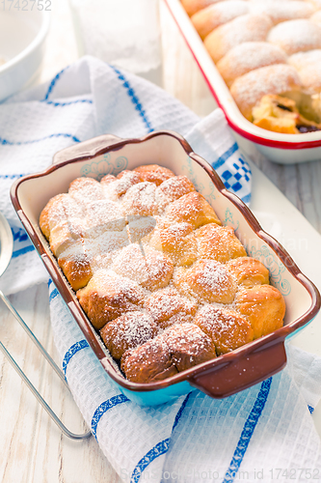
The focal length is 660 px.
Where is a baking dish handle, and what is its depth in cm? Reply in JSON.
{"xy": [242, 371], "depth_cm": 49.2}
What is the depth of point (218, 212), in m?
0.614
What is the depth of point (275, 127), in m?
0.705
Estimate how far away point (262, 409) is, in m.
0.539
